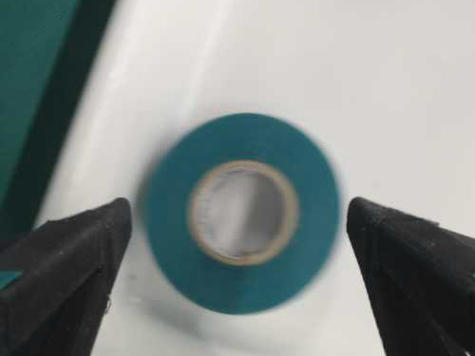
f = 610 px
### Tell me if the teal tape at pixel (229,289) is wider than 0.1m. Return a boolean.
False

